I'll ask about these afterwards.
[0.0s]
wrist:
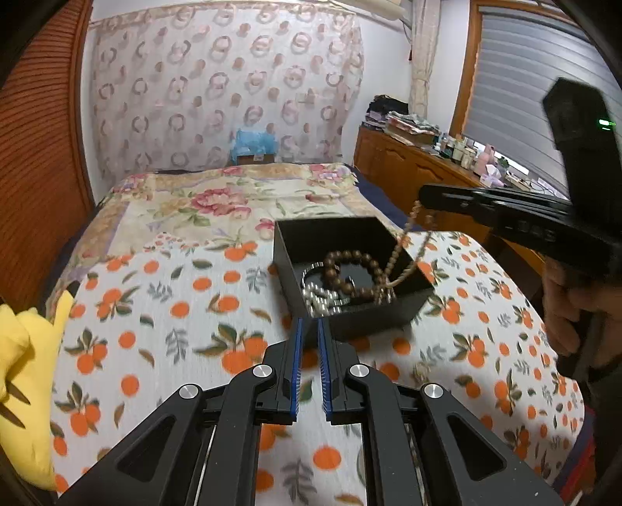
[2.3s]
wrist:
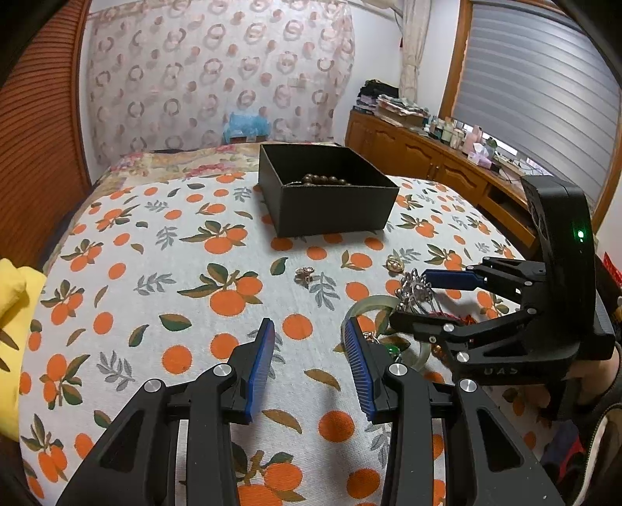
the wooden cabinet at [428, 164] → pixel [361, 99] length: 42.0 inches
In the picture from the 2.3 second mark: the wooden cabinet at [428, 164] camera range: 53.6 inches
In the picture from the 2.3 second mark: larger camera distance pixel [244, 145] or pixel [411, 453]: Pixel [244, 145]
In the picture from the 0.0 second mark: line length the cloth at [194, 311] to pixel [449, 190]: 9.7 inches
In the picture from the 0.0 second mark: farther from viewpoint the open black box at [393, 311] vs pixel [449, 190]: The open black box at [393, 311]
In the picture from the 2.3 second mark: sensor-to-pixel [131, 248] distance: 7.5 inches
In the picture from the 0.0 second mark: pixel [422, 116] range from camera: 65.0 inches
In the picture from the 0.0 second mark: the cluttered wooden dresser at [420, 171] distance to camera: 57.8 inches
